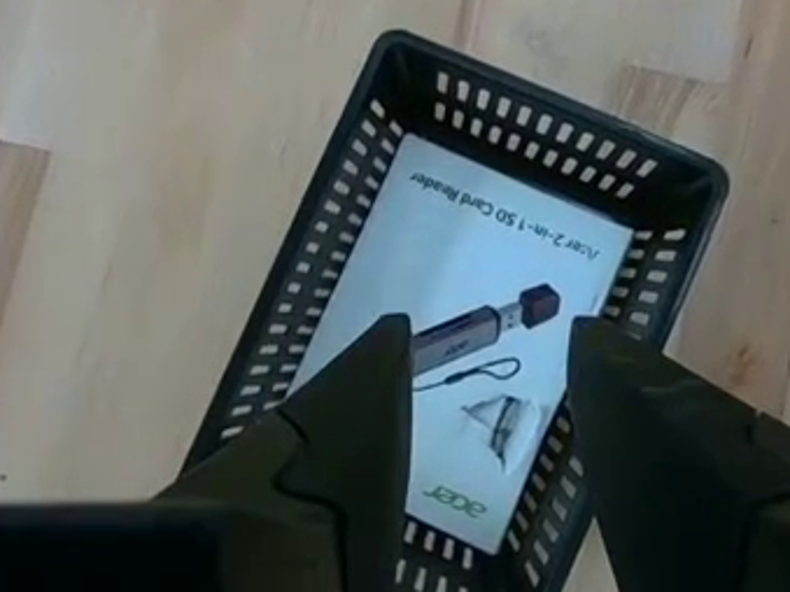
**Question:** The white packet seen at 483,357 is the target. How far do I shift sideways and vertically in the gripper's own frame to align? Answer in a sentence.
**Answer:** The alignment correction needed for the white packet seen at 483,357 in the tool frame is 0.9 cm to the right and 7.2 cm down.

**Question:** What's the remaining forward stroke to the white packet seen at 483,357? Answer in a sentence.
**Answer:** Counting only the direction the gripper points, the white packet seen at 483,357 is ahead of the jaw tips by 12.0 cm.

